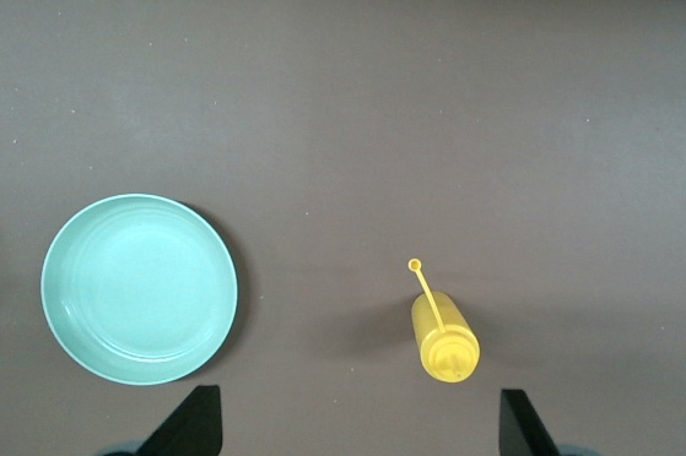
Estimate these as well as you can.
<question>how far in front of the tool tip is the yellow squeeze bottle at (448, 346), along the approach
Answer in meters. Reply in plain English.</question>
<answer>The forward offset of the yellow squeeze bottle at (448, 346) from the gripper's fingertips along the gripper's axis is 0.198m.</answer>
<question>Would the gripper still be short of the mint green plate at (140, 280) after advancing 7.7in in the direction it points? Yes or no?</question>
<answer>yes</answer>
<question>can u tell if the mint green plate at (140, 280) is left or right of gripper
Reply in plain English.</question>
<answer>To center on the mint green plate at (140, 280), the arm must translate left.</answer>
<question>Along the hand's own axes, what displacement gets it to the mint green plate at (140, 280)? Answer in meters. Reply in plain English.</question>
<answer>Measured from the fingertips in the gripper frame, the mint green plate at (140, 280) lies 0.258m left, 0.037m down and 0.339m forward.</answer>
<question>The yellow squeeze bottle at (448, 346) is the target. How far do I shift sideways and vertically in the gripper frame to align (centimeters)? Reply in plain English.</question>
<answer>Aligning the claw with the yellow squeeze bottle at (448, 346) in the gripper frame takes 5.3cm right and 5.6cm down.</answer>
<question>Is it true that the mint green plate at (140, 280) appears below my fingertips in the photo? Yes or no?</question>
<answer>No.</answer>
